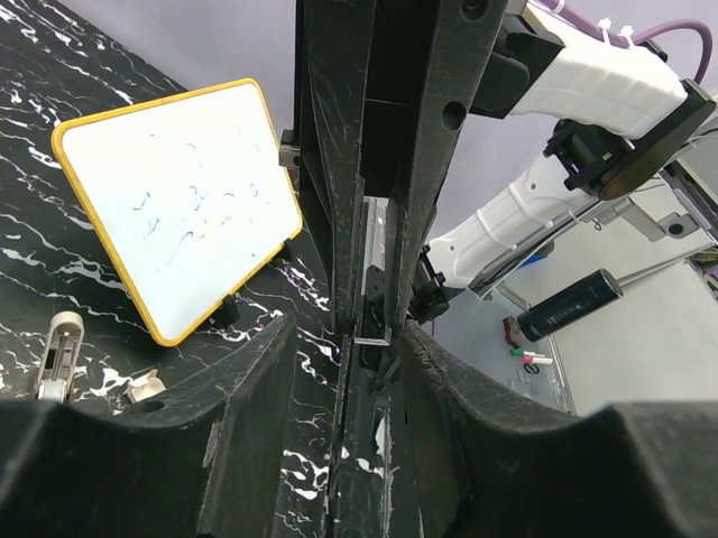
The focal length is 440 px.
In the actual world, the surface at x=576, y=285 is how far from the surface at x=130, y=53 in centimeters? 90.7
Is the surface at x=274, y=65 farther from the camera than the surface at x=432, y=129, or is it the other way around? surface at x=274, y=65
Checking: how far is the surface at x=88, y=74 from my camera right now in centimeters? 58.2
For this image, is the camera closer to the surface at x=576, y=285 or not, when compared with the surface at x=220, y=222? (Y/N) N
